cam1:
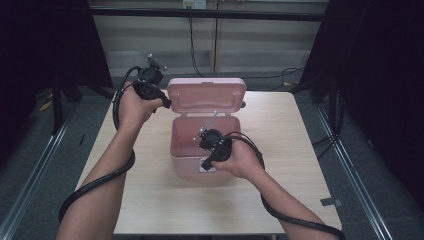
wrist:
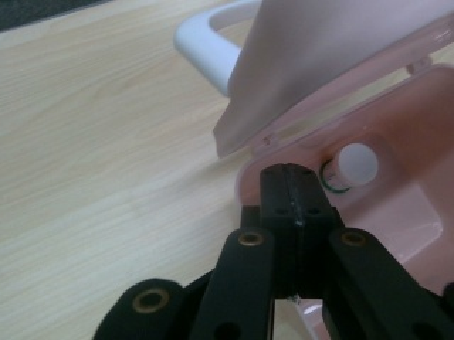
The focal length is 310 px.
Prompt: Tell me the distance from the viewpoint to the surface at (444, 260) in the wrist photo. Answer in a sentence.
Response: The camera is separated from the surface at (444, 260) in the wrist photo by 11.7 inches.

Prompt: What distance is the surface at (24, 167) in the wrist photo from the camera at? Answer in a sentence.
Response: The range from the camera to the surface at (24, 167) in the wrist photo is 12.7 inches.

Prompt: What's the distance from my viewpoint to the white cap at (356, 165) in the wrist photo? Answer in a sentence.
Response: The white cap at (356, 165) in the wrist photo lies at roughly 10.9 inches from the camera.

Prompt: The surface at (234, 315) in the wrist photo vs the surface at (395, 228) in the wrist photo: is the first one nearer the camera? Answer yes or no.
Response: Yes.

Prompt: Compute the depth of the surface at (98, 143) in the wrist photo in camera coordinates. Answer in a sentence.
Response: Seen from the camera, the surface at (98, 143) in the wrist photo lies at a depth of 13.1 inches.

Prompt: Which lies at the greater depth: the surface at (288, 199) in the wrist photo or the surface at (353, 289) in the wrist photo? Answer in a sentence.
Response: Of the surface at (288, 199) in the wrist photo and the surface at (353, 289) in the wrist photo, the one farther from the camera is the surface at (288, 199) in the wrist photo.

